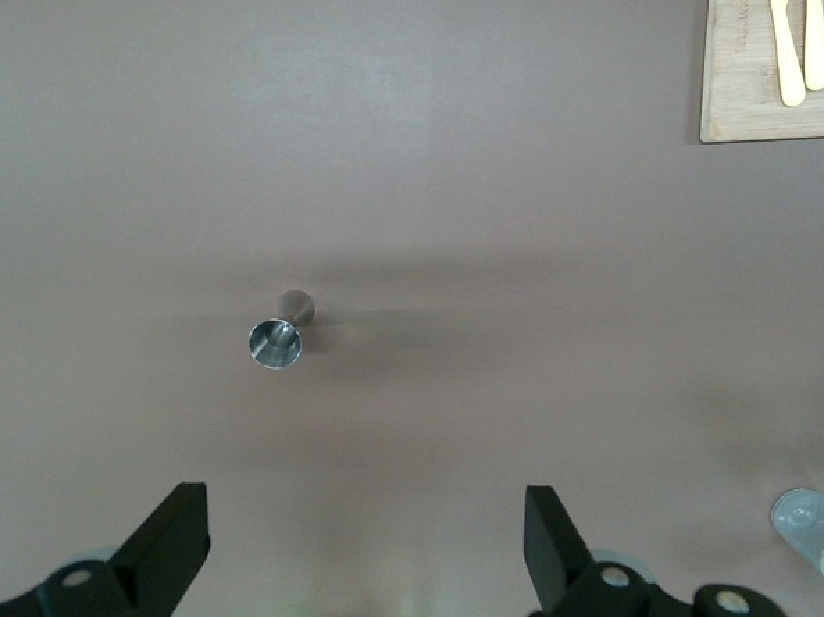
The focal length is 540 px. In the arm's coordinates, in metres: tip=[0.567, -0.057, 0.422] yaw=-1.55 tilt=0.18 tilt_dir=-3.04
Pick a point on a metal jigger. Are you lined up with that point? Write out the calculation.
Metal jigger: pixel (277, 338)
Where the gripper would land: (386, 240)
Offset right in the picture ≈ -0.100 m
Offset up in the picture ≈ -0.067 m
Picture right, in the arm's axes = (cos(yaw), sin(yaw)) = (cos(-1.55), sin(-1.55)) = (0.021, -1.000)
Picture up, in the arm's axes = (-sin(yaw), cos(yaw)) = (1.000, 0.021)
Move = offset right × picture right + offset up × picture up = -0.100 × (0.021, -1.000) + (-0.067) × (1.000, 0.021) = (-0.069, 0.099) m
Goal = tip + move = (0.567, -0.057) + (-0.069, 0.099) = (0.498, 0.042) m
Length of the move = √((-0.069)² + 0.099²) = 0.121 m
Lined up (within 0.02 m)? 0.121 ≥ 0.02, so no
